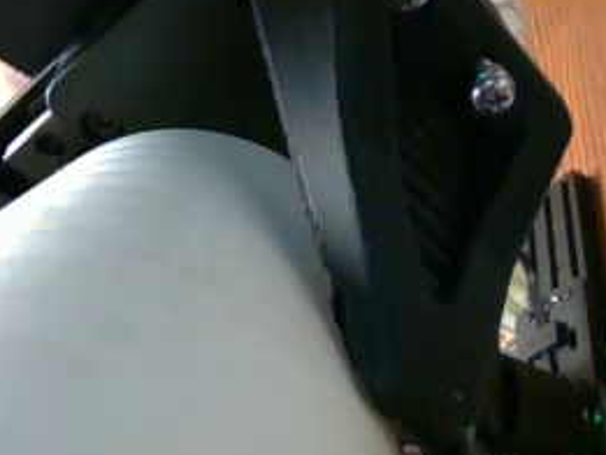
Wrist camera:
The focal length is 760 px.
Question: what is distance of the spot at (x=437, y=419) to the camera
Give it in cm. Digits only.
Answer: 8.1

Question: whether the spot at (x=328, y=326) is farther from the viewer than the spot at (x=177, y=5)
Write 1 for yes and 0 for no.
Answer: 0

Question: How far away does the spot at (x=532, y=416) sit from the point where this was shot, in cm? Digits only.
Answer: 41.7

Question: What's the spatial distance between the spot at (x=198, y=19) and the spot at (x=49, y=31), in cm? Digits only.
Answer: 3.7

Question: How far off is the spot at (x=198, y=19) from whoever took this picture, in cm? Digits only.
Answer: 12.7

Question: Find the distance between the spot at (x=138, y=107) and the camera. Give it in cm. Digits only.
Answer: 13.9

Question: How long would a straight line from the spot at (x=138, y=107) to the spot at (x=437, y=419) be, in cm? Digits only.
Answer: 8.4

